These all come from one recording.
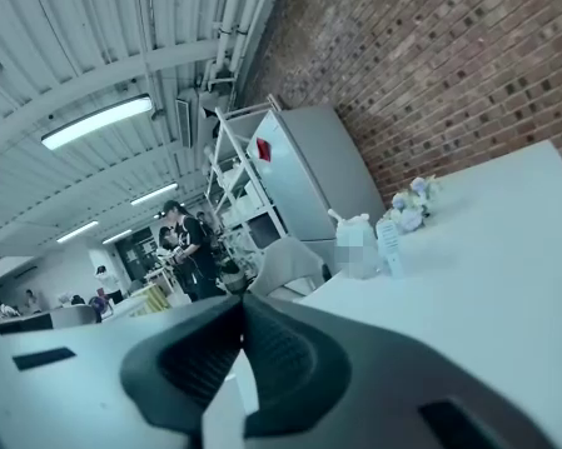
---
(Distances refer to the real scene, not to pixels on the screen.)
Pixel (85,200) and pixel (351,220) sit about 4.81 m from each other.
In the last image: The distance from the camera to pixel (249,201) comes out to 2.13 m.
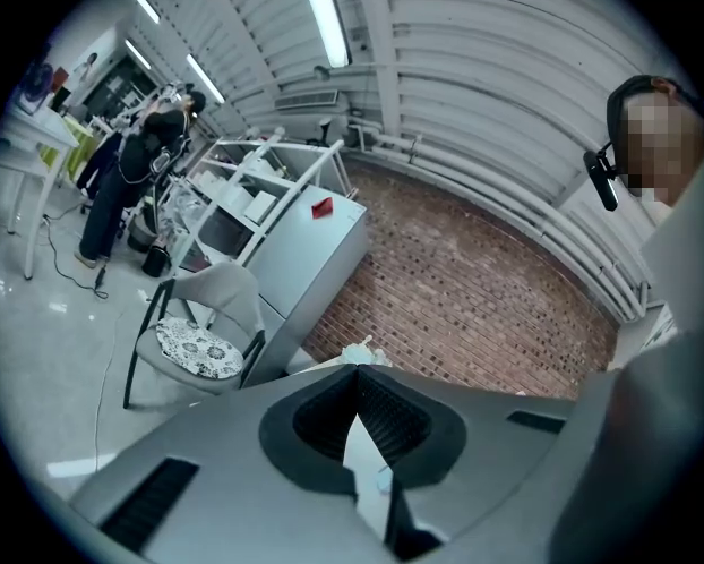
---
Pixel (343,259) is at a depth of 1.22 m.
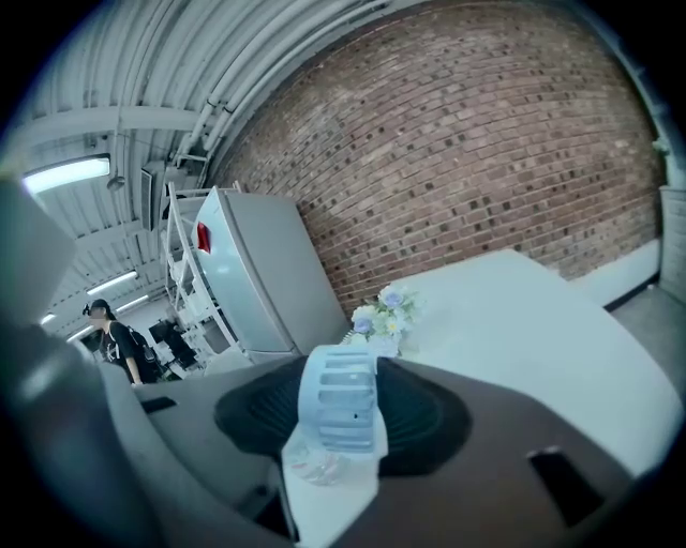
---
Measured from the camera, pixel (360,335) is 0.34 m away.
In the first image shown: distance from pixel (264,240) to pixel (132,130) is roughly 2.54 m
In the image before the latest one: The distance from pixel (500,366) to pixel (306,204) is 2.10 m.
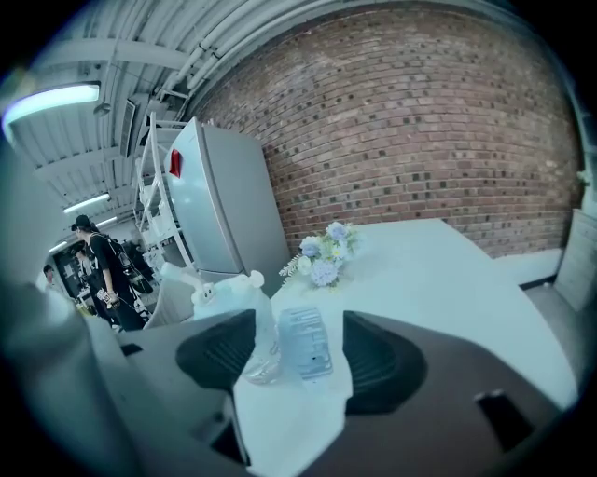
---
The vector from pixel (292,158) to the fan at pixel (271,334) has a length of 1.11 m.
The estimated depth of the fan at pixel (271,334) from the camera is 0.16 m.
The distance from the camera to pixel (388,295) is 0.26 m.
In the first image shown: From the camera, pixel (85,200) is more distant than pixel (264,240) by 0.41 m.
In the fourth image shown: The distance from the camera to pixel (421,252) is 0.37 m.
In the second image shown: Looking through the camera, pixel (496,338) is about 1.20 m away.
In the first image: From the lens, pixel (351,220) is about 0.52 m away.
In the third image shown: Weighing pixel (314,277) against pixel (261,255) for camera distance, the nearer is pixel (261,255).
